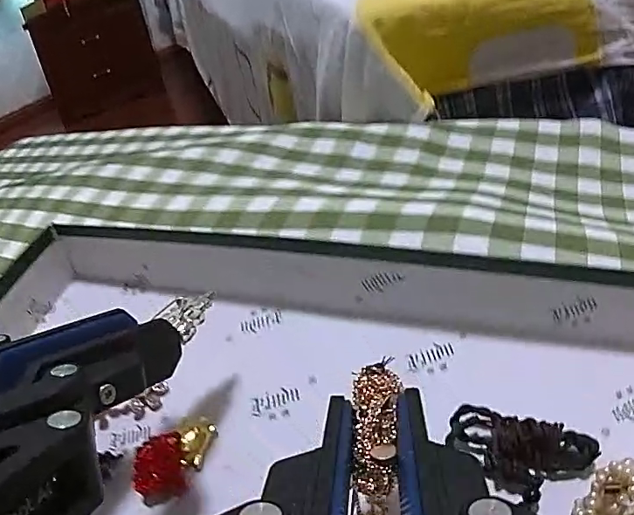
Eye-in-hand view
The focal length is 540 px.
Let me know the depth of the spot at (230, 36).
Looks like 77 cm.
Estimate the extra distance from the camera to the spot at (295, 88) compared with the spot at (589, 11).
15 cm, approximately.
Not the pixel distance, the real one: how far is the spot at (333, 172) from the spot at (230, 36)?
I get 55 cm.
